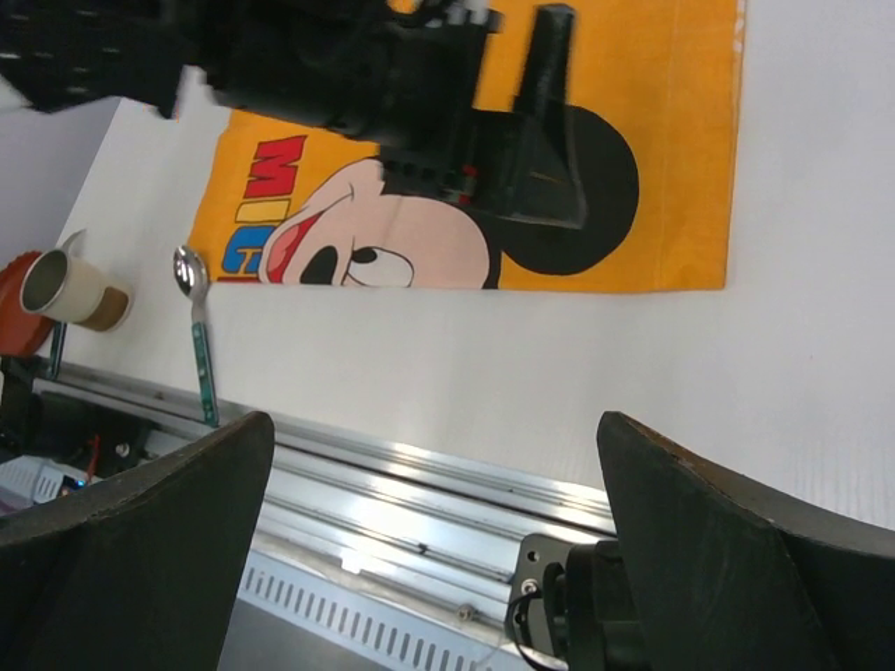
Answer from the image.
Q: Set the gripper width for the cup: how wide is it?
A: About 6.9 cm
